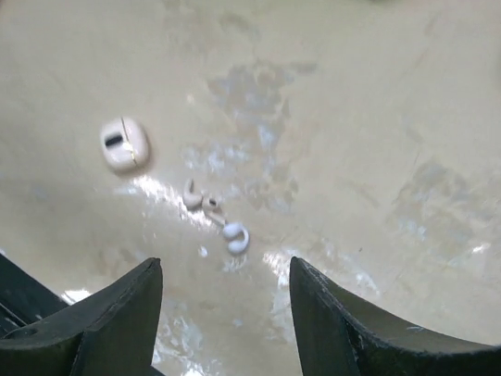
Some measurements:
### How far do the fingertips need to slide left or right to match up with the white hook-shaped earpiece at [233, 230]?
7 mm right, approximately.

